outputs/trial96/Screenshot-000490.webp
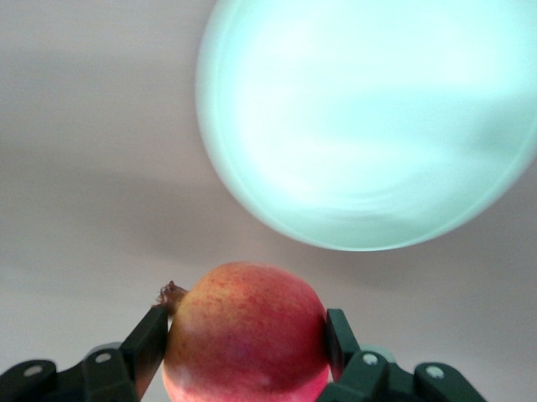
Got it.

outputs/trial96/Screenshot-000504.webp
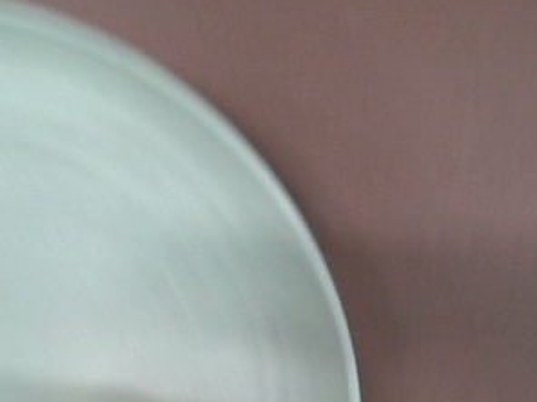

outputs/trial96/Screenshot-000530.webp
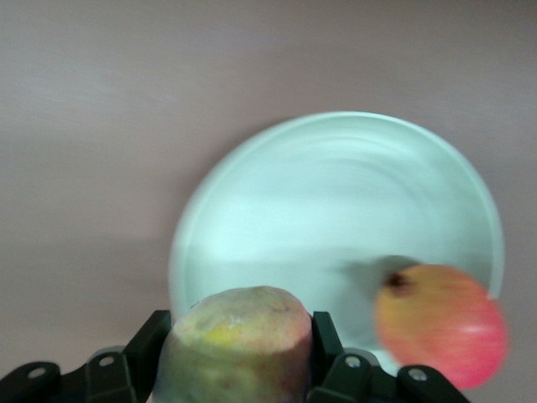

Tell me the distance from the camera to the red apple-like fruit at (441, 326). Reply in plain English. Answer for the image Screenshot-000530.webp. As far as I can tell, the red apple-like fruit at (441, 326) is 20.7 centimetres from the camera.
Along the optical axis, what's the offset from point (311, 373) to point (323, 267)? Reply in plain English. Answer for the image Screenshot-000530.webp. The extra depth of point (323, 267) over point (311, 373) is 13.1 centimetres.
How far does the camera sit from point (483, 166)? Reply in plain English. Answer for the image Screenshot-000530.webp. The distance between the lens and point (483, 166) is 25.3 centimetres.
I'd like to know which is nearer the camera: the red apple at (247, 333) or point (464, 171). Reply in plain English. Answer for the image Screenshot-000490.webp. Comparing the red apple at (247, 333) with point (464, 171), the nearer to the camera is the red apple at (247, 333).
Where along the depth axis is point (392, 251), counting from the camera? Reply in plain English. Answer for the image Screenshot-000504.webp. The camera's distance to point (392, 251) comes out to 20.3 centimetres.
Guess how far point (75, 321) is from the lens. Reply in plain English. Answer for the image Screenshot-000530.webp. The image puts point (75, 321) at a depth of 25.4 centimetres.
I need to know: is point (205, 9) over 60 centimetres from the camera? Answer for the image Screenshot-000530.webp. No
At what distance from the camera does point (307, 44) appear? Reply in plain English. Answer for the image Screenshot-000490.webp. The z-distance from the camera to point (307, 44) is 22.7 centimetres.
